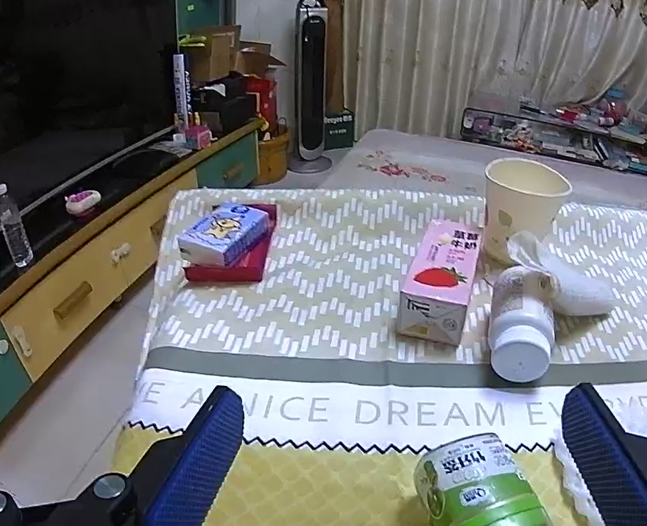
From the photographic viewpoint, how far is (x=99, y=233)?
130.4 centimetres

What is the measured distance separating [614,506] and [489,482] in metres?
0.11

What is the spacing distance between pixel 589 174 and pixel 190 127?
194.7cm

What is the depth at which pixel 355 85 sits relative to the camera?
109.60 inches

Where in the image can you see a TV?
(4, 85)

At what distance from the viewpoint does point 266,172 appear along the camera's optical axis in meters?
2.28

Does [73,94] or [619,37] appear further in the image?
[619,37]

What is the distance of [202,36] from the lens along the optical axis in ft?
6.00

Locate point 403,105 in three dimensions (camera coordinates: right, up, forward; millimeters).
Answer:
(493, 1017, 2768)

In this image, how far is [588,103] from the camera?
2341 millimetres

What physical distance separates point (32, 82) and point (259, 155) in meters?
1.23

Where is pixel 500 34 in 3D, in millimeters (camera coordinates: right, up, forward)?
(1052, 1447, 2413)

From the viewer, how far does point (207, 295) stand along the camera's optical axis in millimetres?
370

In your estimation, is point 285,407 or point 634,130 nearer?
point 285,407

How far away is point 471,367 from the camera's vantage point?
295mm

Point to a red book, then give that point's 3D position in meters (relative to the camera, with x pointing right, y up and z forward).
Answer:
(237,272), at (-0.073, -0.007, 0.377)

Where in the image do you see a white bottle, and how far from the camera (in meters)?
(521, 331), 0.264 meters

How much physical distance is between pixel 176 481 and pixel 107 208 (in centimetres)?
141.7

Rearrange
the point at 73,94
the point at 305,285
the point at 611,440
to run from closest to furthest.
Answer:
the point at 611,440 → the point at 305,285 → the point at 73,94

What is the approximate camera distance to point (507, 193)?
1.162ft
